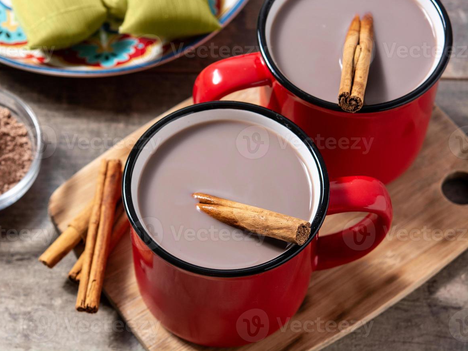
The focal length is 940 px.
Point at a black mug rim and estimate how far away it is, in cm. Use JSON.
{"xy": [225, 271], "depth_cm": 36.4}
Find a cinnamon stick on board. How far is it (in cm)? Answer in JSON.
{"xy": [103, 237], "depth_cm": 45.5}
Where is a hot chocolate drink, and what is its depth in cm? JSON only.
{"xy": [227, 177], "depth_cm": 39.6}
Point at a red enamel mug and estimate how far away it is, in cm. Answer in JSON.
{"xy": [264, 282], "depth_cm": 38.2}
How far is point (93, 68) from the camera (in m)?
0.521
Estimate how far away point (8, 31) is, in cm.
55.0
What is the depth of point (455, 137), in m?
0.486
